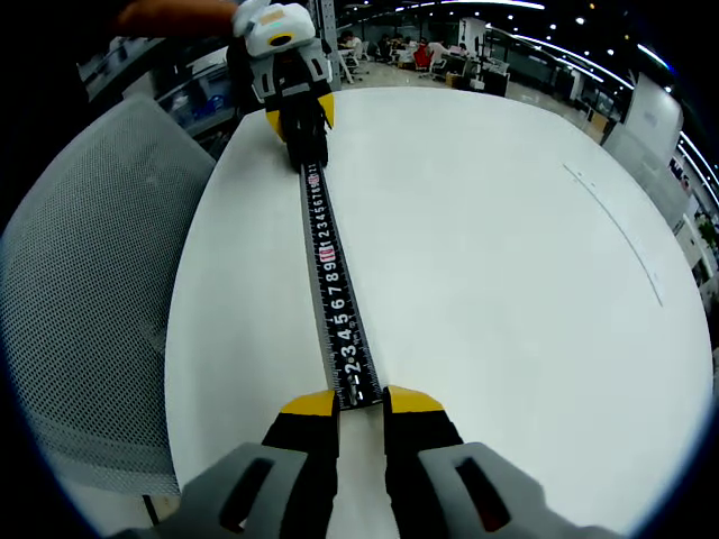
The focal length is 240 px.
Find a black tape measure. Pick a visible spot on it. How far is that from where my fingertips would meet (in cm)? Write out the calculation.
Where the fingertips would meet: pixel (370, 385), depth ≈ 12.5 cm
Black tape measure: pixel (355, 382), depth ≈ 11.3 cm
Ahead = object depth - fingertip depth = 11.3 - 12.5 = -1.2 cm
Right of the fingertips ≈ -0.8 cm
Down from the fingertips ≈ -0.8 cm
Total distance = √(ahead² + right² + down²) = √((-1.2)² + (-0.8)² + (-0.8)²) = 1.6 cm
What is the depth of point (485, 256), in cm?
17.3
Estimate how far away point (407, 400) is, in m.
0.091
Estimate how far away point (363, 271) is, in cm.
17.1
